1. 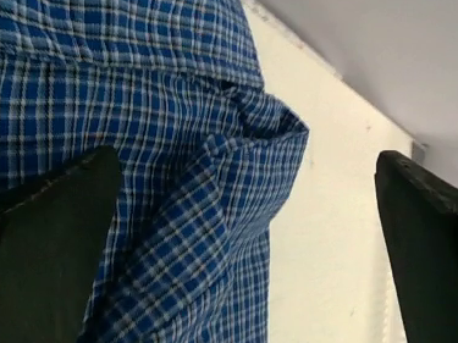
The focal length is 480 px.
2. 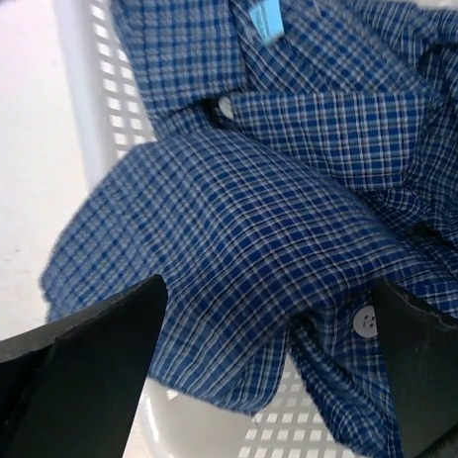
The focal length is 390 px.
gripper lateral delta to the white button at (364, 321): right 0.038 m
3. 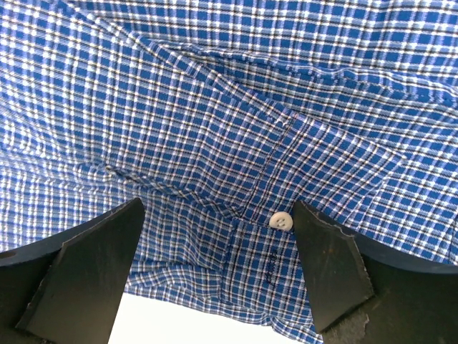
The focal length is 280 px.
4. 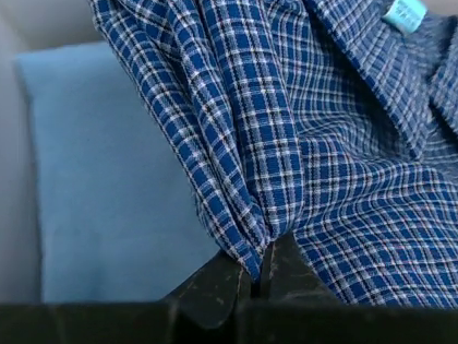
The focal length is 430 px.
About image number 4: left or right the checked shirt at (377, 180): right
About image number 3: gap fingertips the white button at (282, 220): 0.034 m
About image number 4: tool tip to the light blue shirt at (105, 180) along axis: 0.088 m
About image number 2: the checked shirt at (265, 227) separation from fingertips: 0.023 m
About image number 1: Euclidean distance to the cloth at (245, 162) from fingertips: 0.025 m
